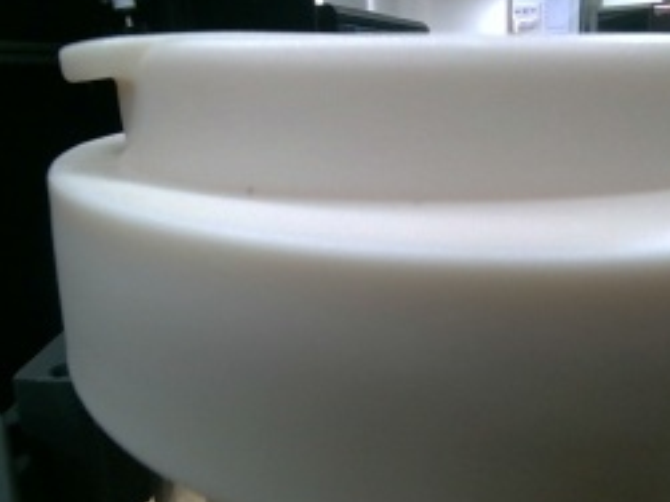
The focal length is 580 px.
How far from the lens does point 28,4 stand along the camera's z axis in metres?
1.12

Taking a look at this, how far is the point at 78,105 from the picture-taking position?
124.6cm

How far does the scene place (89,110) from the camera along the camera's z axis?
49.90 inches

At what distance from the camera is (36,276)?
47.11 inches

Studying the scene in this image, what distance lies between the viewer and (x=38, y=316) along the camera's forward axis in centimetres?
120.6

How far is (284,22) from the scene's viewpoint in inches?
50.21

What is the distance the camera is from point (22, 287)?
1174mm

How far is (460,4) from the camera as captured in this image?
12.257ft
